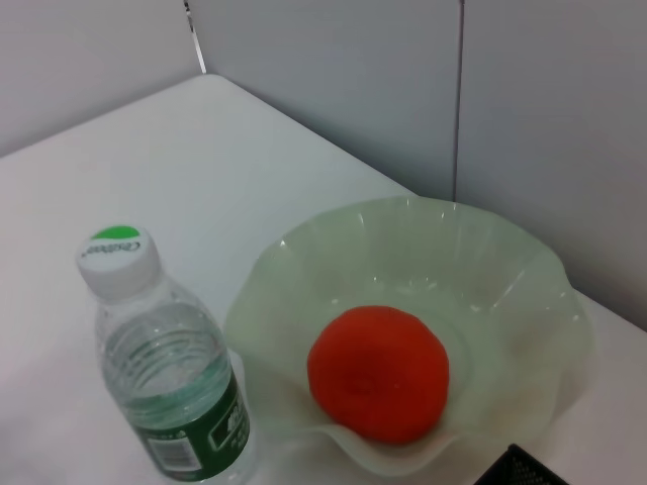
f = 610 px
The distance from the camera to the pen holder at (526, 470) is 25.2 cm.
In the comparison between pixel (292, 410) and pixel (171, 247), the closer to the camera is pixel (292, 410).
From the lens, pixel (152, 154) is about 64.6 cm away.
From where the picture was taken, pixel (595, 90) is about 38.2 cm away.
